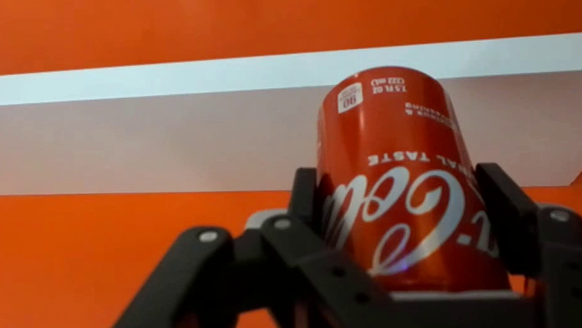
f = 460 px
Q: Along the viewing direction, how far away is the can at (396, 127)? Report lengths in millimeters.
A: 148mm.
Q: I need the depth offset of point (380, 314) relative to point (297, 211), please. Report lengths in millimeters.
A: -49mm.
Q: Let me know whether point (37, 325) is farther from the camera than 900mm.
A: No.
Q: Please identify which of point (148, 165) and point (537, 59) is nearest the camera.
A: Point (537, 59).
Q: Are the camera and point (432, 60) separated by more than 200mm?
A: Yes.
